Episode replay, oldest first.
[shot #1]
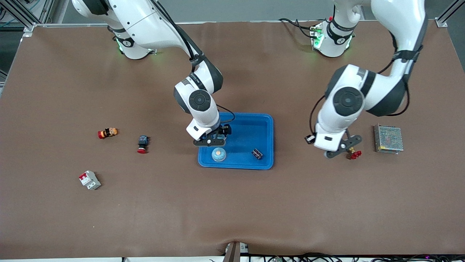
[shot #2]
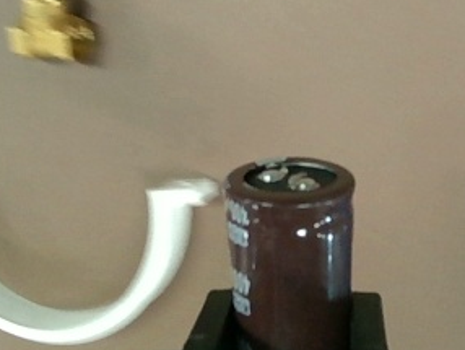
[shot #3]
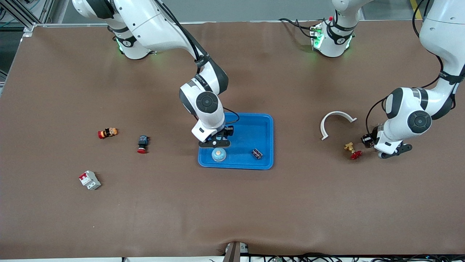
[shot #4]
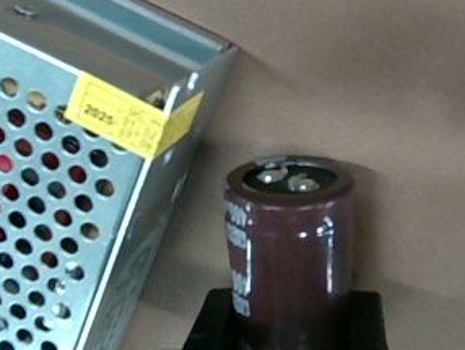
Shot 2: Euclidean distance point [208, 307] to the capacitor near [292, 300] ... 2.5 centimeters.
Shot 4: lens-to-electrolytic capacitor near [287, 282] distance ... 13.9 centimeters.
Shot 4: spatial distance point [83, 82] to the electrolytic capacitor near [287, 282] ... 5.9 centimeters.
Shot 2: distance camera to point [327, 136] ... 33.6 centimeters.
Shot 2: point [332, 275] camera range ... 14.2 centimeters.
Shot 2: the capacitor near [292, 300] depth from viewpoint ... 14.1 centimeters.
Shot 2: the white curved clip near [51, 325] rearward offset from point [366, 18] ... 9.0 centimeters.
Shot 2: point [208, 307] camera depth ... 15.8 centimeters.
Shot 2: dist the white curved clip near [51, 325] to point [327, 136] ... 20.2 centimeters.
